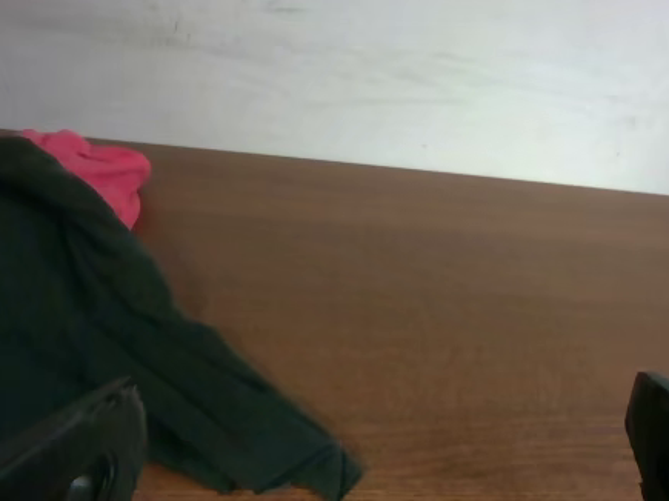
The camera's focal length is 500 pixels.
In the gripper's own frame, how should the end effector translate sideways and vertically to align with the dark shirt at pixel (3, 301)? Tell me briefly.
The gripper should go 0.234 m left and 0.101 m down.
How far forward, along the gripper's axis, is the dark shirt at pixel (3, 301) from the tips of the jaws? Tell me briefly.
The dark shirt at pixel (3, 301): 0.177 m.
